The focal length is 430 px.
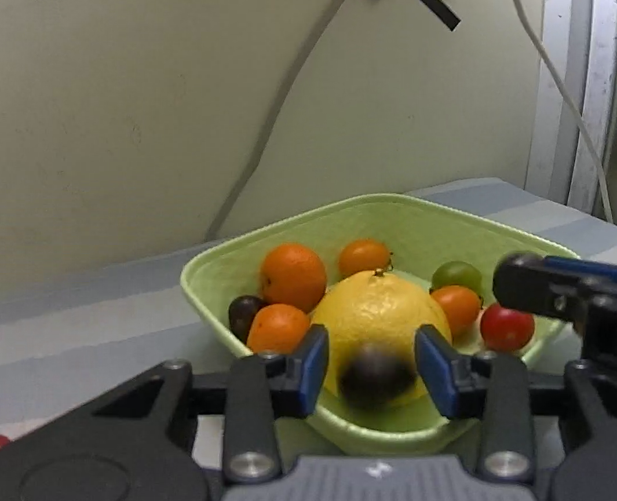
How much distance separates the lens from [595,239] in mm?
324

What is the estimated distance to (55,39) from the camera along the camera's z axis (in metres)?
0.275

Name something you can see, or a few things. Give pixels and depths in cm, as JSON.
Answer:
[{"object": "dark plum", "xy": [244, 313], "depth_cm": 22.6}, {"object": "big yellow citrus", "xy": [380, 301], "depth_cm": 17.5}, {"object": "green grape", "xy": [458, 275], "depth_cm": 24.3}, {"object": "light green bowl", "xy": [229, 255], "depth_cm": 24.9}, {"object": "blurred dark fruit", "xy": [377, 382], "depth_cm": 15.2}, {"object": "red tomato", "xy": [507, 327], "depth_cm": 19.1}]

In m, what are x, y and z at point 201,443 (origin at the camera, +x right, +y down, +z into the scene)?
(-0.052, 0.088, 0.182)

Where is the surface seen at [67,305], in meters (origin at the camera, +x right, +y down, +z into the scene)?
(-0.192, 0.044, 0.303)

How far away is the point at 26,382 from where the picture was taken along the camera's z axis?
0.722 feet

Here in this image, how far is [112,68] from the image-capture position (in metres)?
0.305

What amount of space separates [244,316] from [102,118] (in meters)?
0.220

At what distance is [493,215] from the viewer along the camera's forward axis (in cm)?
39.1

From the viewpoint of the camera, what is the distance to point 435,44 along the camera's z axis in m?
0.401

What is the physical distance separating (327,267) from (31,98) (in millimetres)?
278

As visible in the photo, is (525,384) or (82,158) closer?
(525,384)

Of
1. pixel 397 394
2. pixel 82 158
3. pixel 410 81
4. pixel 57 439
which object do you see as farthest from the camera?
pixel 410 81

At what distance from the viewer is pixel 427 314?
175mm

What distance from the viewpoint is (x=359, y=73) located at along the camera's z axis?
387mm

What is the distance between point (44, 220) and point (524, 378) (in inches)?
14.88

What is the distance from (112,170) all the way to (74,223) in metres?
0.059

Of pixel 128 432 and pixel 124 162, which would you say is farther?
pixel 124 162
